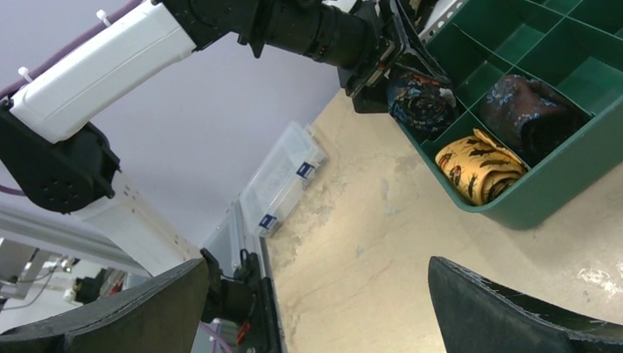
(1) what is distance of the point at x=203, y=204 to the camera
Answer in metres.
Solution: 0.889 m
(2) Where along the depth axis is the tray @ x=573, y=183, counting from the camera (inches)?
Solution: 12.4 in
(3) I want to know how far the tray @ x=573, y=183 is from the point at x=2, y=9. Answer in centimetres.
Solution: 80.2 cm
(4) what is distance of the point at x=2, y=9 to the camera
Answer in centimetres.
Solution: 59.1 cm
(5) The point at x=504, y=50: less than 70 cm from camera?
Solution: yes
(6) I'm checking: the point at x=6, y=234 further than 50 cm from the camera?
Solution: yes
